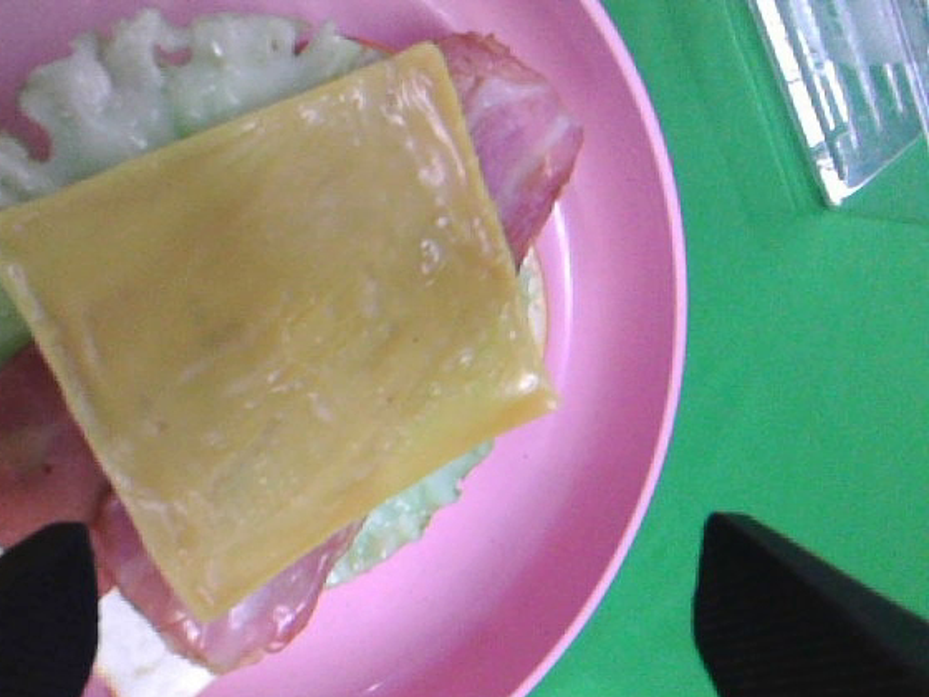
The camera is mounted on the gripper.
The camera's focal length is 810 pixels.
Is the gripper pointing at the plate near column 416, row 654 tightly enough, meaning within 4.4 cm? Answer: No
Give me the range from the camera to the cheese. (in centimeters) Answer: 15.4
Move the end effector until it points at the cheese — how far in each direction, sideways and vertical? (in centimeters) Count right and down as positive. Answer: -2.3, -2.7
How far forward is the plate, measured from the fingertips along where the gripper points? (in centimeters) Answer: 6.1
